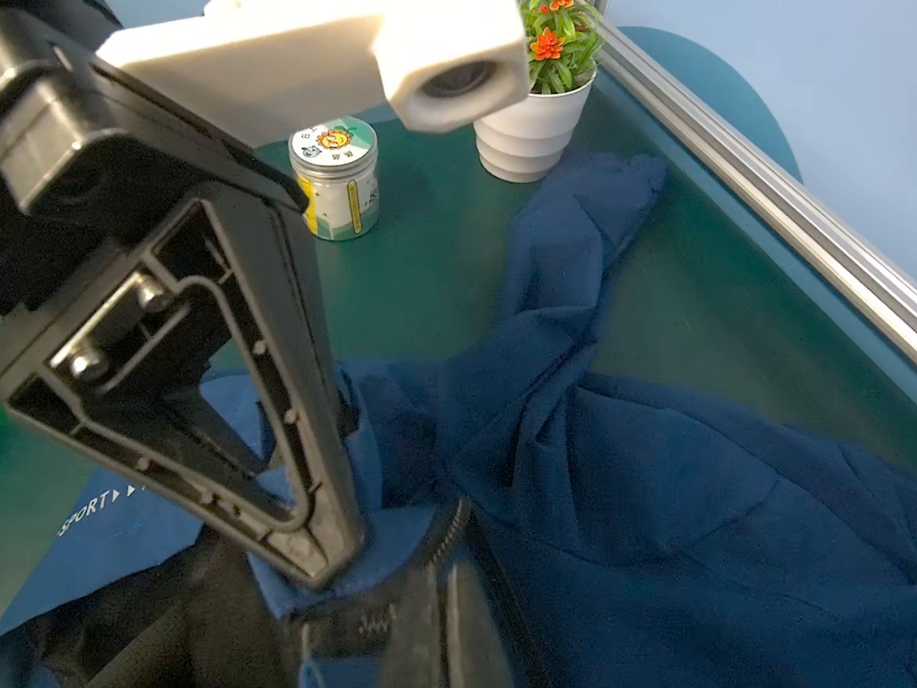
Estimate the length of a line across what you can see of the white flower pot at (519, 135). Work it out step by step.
True size: about 11.4 cm
Edge pixels: (481, 162), (580, 114)
Size in the image = sqrt((580 - 481)^2 + (162 - 114)^2) = 110 px
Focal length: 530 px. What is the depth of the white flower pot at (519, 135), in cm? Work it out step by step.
Depth = focal length * true size / size in the image = 530 * 11.4 / 110 = 54.9 cm
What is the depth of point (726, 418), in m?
0.34
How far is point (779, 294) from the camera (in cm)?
52.0
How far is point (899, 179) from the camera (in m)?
0.44
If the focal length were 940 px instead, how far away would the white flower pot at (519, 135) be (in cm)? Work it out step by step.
Depth = focal length * true size / size in the image = 940 * 11.4 / 110 = 97.4 cm
